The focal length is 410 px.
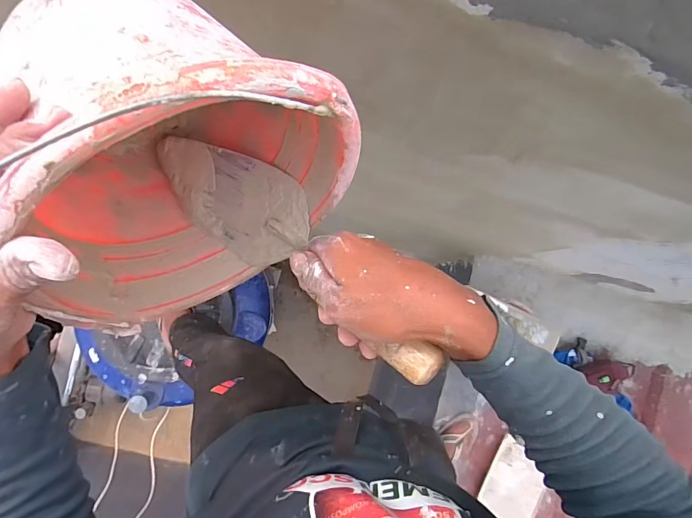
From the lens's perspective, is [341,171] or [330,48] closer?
[341,171]

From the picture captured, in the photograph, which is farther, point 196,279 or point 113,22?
point 196,279

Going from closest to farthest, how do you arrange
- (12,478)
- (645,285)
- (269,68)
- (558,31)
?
(269,68) < (12,478) < (558,31) < (645,285)

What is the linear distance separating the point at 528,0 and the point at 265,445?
50.8 centimetres

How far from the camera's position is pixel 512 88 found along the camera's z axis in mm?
442

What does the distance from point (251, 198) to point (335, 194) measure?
0.08 metres

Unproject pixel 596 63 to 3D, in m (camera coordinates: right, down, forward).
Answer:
(0.223, -0.174, 0.366)

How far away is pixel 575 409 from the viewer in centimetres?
27.2

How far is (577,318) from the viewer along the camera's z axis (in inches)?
55.33

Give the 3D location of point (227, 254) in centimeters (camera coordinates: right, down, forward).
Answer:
(-11.3, -0.4, 39.4)

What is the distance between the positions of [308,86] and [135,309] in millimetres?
231

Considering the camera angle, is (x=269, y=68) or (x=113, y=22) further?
(x=113, y=22)

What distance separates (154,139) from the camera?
392 mm

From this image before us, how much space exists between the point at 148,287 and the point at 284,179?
149mm

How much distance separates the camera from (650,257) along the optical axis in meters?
0.97

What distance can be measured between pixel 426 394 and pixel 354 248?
1.36 m

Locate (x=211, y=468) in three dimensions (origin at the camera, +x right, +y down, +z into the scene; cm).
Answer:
(-16.5, 25.6, 50.2)

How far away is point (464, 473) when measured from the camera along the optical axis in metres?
1.40

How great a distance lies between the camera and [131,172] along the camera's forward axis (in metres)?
0.38

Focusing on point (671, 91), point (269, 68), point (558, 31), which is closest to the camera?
point (269, 68)

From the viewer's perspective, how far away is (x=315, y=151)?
0.34 metres

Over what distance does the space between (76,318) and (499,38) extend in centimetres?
40.9

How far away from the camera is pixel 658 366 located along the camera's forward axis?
57.26 inches
